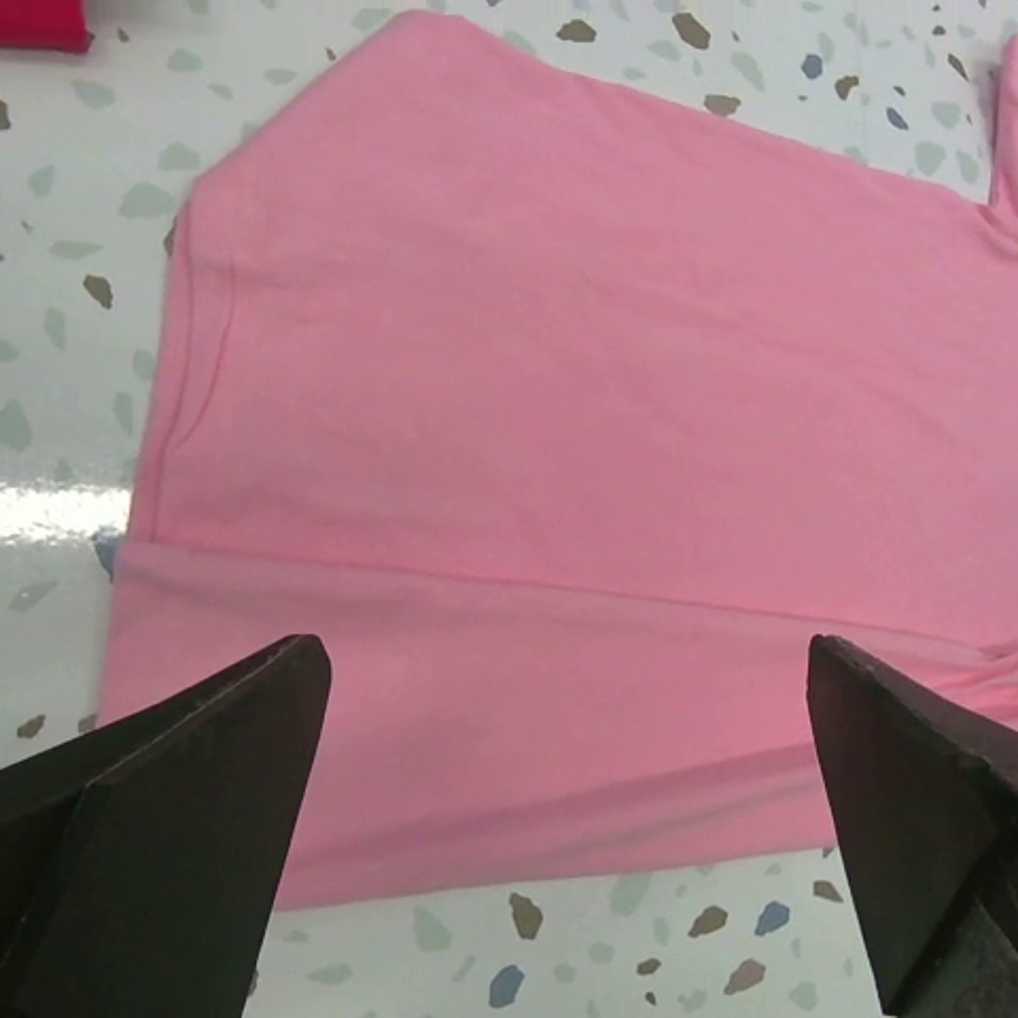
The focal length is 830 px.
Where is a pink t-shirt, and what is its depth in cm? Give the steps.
Position in the image: (580, 393)
Endpoints: (689, 111), (689, 862)
Span in pixels = 862 − 111 = 751 px
Real span ≈ 34.0 cm
Distance = focal length × real span ÷ span in pixels = 830 × 34.0 ÷ 751 = 37.6 cm
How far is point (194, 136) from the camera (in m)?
0.30
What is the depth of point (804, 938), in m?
0.36
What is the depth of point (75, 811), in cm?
7.7
